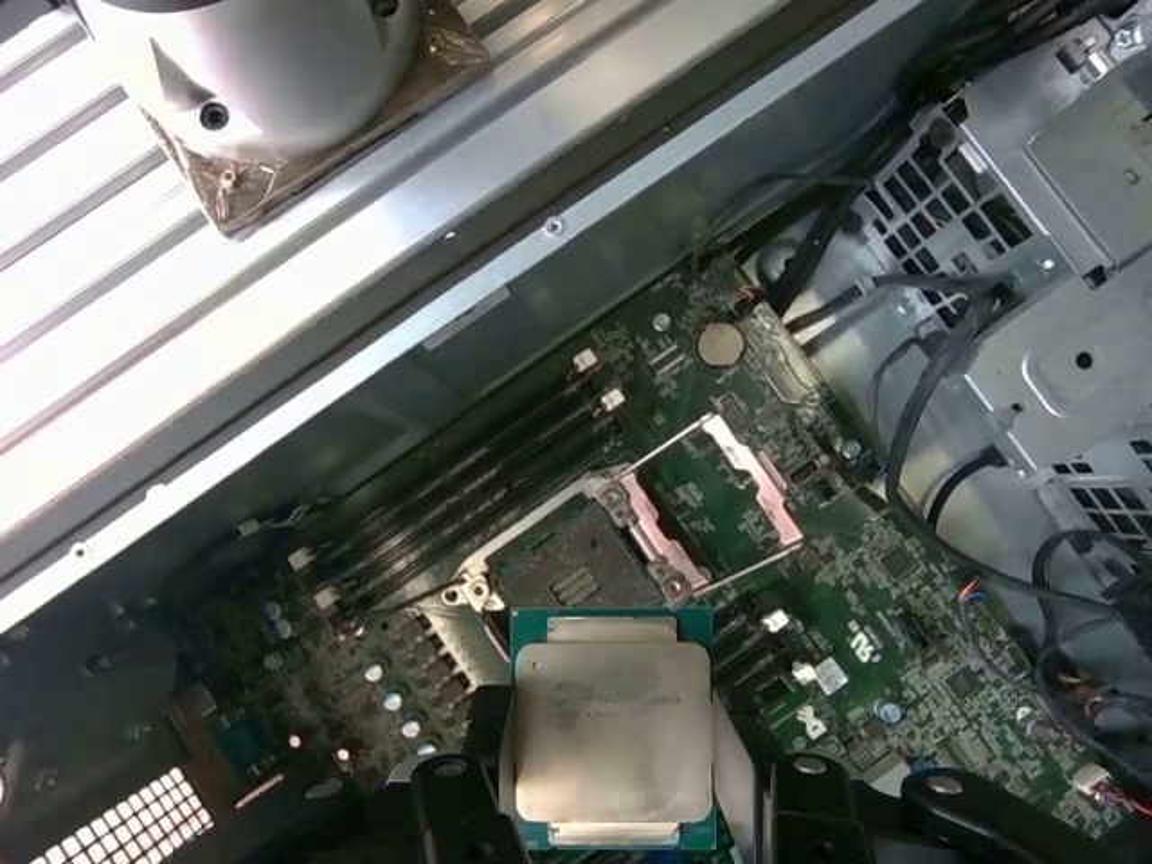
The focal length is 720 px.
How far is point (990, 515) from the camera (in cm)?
32.5
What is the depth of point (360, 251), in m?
0.35
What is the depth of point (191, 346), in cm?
34.8
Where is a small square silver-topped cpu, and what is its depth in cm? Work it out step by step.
Position in the image: (614, 715)
Opposite edges: (613, 641), (613, 823)
Size in the image = 823 − 641 = 182 px
Real size ≈ 3.8 cm
Depth = focal length × real size ÷ size in the image = 720 × 3.8 ÷ 182 = 15.0 cm
